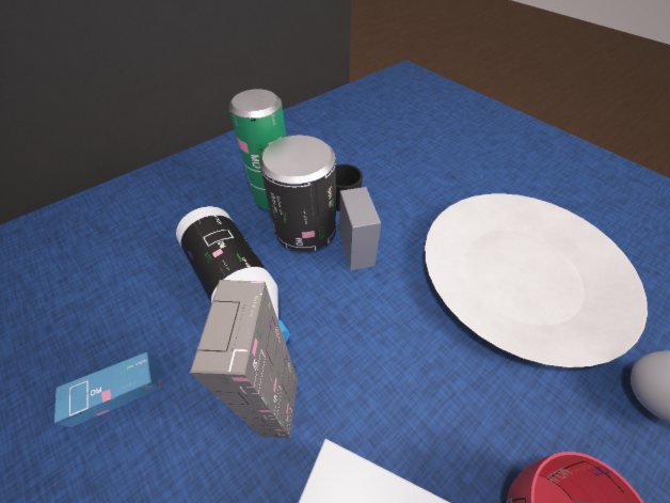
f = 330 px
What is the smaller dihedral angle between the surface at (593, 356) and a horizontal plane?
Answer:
21 degrees
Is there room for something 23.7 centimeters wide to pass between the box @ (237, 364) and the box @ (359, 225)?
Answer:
no
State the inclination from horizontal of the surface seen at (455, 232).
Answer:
22 degrees
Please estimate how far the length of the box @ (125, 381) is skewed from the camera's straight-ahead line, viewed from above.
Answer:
66 degrees
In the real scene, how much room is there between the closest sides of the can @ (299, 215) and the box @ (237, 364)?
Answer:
14.1 centimeters
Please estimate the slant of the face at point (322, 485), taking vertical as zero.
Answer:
90 degrees
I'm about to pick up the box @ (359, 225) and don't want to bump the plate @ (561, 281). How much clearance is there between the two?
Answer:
5.3 centimeters
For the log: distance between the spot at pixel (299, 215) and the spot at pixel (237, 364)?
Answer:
20.9 centimeters
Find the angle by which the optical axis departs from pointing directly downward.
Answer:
38 degrees
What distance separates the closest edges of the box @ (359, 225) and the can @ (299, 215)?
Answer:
0.5 centimeters
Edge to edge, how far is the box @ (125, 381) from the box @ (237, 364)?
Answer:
9.6 centimeters
